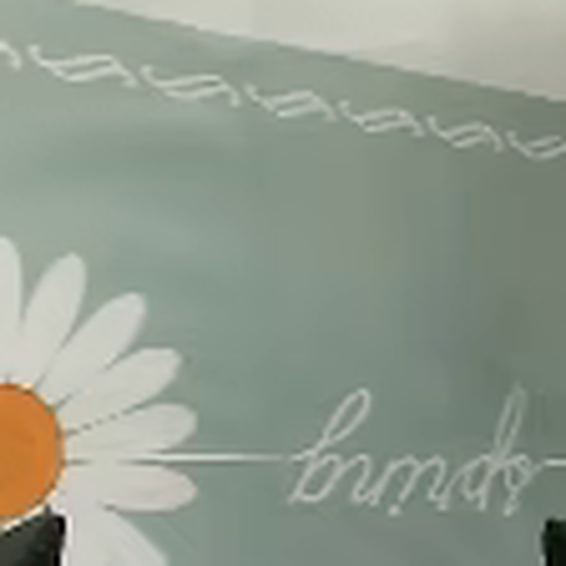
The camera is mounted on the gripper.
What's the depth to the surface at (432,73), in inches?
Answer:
It's 17 in away.
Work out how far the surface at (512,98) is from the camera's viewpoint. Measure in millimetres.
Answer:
Approximately 439 mm.
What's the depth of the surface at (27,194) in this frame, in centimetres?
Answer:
It's roughly 35 cm from the lens.
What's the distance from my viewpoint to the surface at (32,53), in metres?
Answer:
0.36 m, roughly.
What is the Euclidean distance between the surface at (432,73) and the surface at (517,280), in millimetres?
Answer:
78 mm or so.
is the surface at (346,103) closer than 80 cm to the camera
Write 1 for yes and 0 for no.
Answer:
1
